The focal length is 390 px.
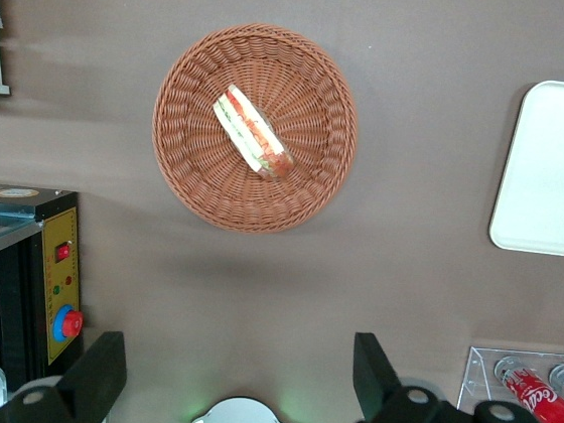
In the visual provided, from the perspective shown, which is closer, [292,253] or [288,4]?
[288,4]

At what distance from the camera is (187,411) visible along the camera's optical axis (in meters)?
0.731

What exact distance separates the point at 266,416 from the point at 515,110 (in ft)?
2.147

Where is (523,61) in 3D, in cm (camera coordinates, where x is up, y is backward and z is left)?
(22.2, -58.8, -35.9)

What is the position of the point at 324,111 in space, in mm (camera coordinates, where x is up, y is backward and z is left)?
(151, -591, -64)

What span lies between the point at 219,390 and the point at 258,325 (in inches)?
6.07

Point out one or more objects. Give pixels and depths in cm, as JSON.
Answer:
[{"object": "cream tray", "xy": [551, 174], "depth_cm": 62.5}, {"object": "triangular white-bread sandwich", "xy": [252, 133], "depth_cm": 50.9}, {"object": "round reddish-brown wicker basket", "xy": [173, 159], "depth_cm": 58.3}]

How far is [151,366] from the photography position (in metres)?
0.709

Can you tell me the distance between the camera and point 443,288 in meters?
0.674

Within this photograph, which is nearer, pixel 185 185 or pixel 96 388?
pixel 96 388

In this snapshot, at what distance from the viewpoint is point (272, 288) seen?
0.673 metres

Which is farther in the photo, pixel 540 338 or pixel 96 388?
pixel 540 338

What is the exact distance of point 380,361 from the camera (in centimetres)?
12.5

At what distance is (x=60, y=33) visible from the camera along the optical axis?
57.7 centimetres

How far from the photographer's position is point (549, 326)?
2.266ft

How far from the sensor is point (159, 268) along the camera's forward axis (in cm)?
66.4

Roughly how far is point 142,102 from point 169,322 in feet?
1.242

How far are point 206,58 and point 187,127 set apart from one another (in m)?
0.106
